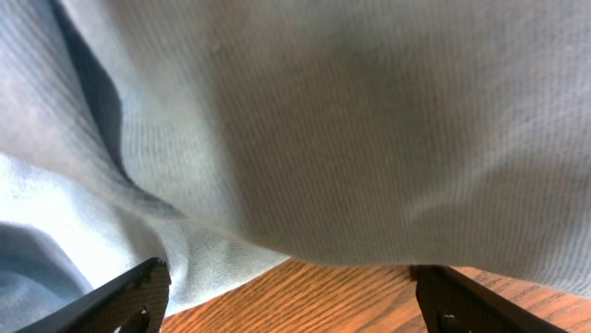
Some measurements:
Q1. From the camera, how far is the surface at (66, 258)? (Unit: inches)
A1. 4.3

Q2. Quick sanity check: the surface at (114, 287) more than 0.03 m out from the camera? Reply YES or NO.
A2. YES.

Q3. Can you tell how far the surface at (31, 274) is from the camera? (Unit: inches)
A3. 4.1

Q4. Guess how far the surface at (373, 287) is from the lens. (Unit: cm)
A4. 10.5

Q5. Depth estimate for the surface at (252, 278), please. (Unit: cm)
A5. 10.6

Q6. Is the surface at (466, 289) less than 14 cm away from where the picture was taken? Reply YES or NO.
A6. YES.

